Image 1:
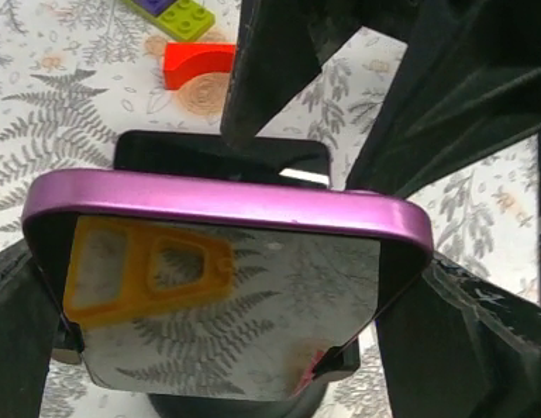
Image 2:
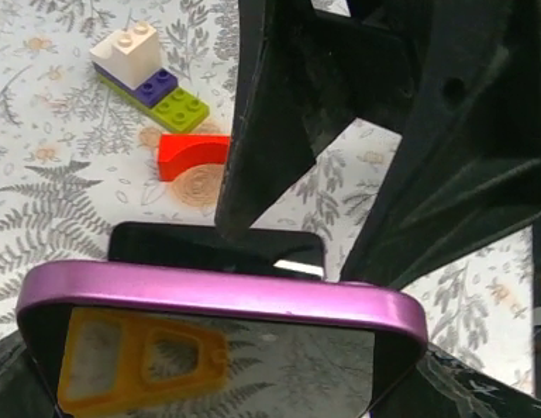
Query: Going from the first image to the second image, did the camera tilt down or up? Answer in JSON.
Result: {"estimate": "up"}
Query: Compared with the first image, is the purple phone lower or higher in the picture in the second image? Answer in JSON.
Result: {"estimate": "lower"}
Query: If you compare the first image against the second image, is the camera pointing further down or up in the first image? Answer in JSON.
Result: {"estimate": "down"}
